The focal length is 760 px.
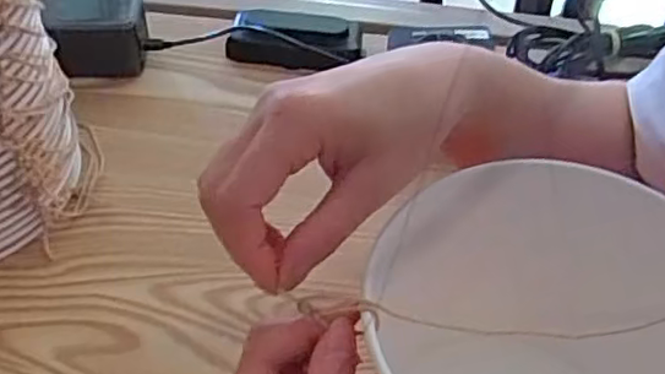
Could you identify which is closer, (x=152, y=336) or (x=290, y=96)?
(x=290, y=96)

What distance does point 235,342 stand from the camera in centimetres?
43.3

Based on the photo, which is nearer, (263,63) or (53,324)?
(53,324)

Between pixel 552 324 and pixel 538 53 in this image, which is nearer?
pixel 552 324

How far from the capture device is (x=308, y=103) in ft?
0.948

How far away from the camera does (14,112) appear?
1.332 ft

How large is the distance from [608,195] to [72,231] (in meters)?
0.321

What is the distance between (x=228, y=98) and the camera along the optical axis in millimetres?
572

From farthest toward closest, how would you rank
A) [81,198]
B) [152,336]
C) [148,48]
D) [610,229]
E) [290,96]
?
1. [148,48]
2. [81,198]
3. [152,336]
4. [610,229]
5. [290,96]

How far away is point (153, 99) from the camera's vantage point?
57.1 centimetres

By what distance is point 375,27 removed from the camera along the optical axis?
2.086 ft

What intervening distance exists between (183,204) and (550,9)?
883mm

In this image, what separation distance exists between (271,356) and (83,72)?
0.353m

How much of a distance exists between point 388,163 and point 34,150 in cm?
23.7

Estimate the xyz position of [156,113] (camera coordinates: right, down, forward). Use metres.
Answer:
(-0.131, -0.055, 0.560)

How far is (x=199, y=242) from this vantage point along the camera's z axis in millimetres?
478

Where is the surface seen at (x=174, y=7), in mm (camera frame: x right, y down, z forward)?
(-137, -155, 651)

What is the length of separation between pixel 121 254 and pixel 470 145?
240mm

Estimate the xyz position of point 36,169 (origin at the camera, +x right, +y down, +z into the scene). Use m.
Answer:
(-0.175, -0.010, 0.443)

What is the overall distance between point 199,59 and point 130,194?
5.85 inches

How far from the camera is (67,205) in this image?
0.494m

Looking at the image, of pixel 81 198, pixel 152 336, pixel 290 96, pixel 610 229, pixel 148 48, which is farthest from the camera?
pixel 148 48

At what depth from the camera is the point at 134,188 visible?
1.665 feet
